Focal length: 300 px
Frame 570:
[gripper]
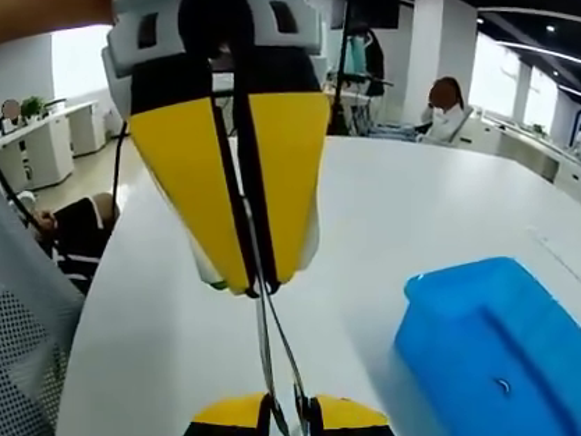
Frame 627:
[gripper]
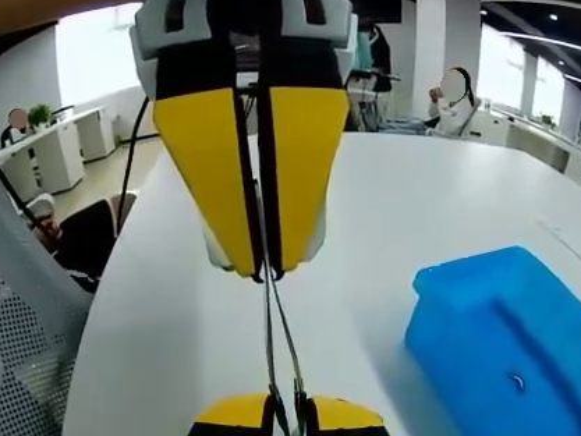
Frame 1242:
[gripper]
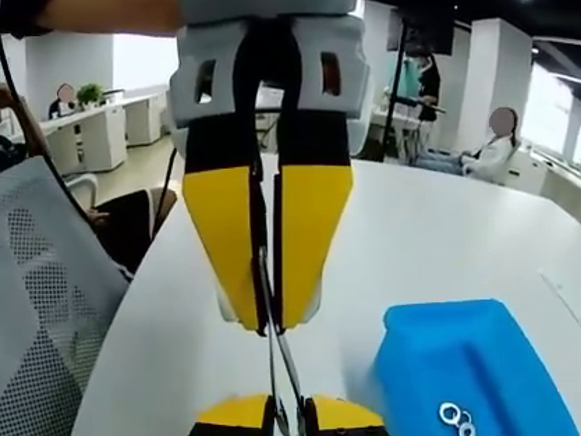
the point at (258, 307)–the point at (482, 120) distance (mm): 4304
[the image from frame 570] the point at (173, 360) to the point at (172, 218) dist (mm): 188
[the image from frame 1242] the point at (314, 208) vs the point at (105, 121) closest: point at (314, 208)
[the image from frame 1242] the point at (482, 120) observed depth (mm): 3218
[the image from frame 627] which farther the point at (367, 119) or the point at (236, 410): point at (367, 119)
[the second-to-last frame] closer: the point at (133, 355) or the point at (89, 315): point at (133, 355)
